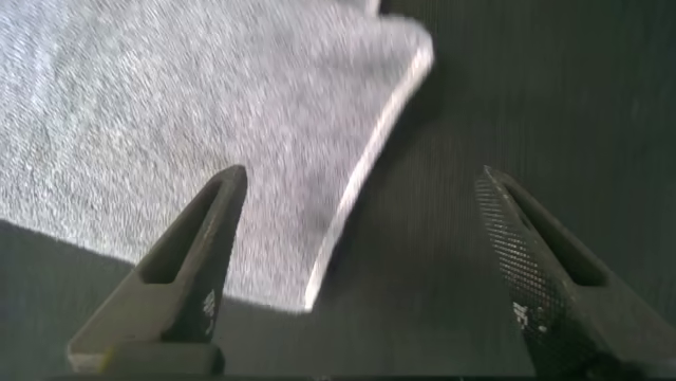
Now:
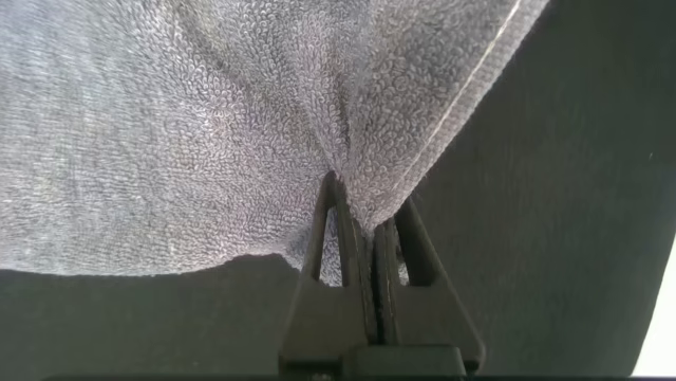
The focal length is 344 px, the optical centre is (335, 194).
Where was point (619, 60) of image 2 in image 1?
out of view
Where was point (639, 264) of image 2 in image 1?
out of view
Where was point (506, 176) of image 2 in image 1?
out of view
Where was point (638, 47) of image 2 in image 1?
out of view
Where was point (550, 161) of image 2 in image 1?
out of view
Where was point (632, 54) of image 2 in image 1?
out of view
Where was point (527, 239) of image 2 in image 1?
out of view
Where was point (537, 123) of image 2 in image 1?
out of view
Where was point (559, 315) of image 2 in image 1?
out of view
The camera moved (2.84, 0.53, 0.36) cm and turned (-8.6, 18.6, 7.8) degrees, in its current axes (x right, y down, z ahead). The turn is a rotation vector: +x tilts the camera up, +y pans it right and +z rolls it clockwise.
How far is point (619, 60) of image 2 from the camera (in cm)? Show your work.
Same point in image 1: out of view, so can't triangulate
Depth by eye ~ 21.2 cm
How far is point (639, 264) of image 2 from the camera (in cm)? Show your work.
Same point in image 1: out of view, so can't triangulate
Depth by eye ~ 27.6 cm
